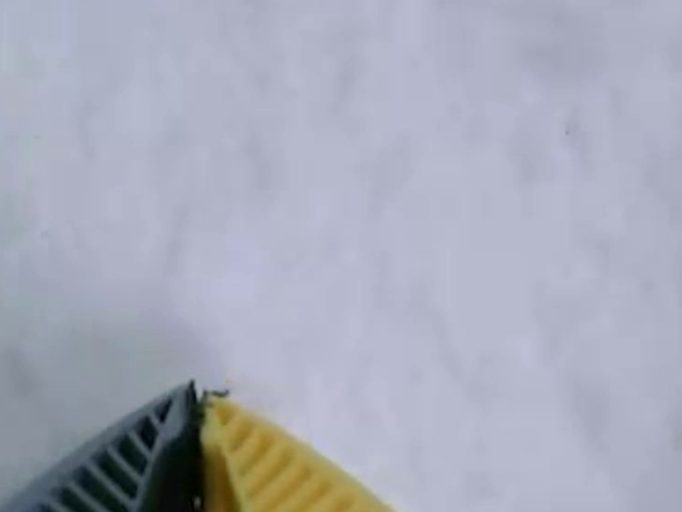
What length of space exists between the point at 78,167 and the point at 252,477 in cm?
6.8

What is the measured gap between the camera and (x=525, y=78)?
5.94 inches

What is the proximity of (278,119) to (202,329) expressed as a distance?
0.039 meters

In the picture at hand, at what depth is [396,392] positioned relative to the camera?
5.55 inches

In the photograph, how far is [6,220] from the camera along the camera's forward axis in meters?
0.142

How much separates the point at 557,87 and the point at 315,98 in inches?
1.65

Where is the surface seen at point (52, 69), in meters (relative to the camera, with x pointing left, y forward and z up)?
(0.052, 0.147, 0.034)

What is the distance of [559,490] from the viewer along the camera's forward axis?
0.459ft

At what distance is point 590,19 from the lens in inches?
6.03

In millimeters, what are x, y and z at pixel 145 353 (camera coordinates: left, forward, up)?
(33, 140, -17)

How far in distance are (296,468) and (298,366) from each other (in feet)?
0.111

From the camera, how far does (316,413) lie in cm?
14.0

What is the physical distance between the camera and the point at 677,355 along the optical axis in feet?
0.474

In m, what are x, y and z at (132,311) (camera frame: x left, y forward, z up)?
(0.036, 0.141, -0.010)

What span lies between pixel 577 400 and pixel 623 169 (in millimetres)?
40

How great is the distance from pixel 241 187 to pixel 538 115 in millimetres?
53

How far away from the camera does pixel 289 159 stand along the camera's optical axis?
0.147m

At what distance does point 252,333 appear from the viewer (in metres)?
0.141
